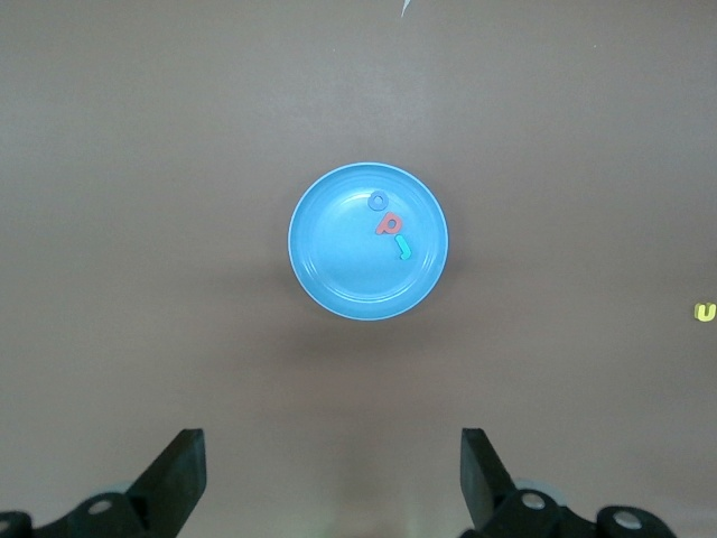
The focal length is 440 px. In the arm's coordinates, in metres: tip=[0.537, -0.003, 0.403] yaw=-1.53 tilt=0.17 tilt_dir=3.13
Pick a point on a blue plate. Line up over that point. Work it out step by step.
Blue plate: pixel (366, 229)
Spot straight below the gripper: (355, 243)
Error right in the picture ≈ 0.015 m
Error up in the picture ≈ 0.018 m
Picture right, in the arm's axes = (cos(yaw), sin(yaw)) = (cos(-1.53), sin(-1.53)) = (0.041, -0.999)
Picture up, in the arm's axes = (-sin(yaw), cos(yaw)) = (0.999, 0.041)
Move = error right × picture right + error up × picture up = 0.015 × (0.041, -0.999) + 0.018 × (0.999, 0.041) = (0.019, -0.014) m
New position = tip + move = (0.537, -0.003) + (0.019, -0.014) = (0.556, -0.017) m
Length of the move = √(0.019² + (-0.014)²) = 0.024 m
Lined up before the move (within 0.02 m)? 0.024 ≥ 0.02, so no
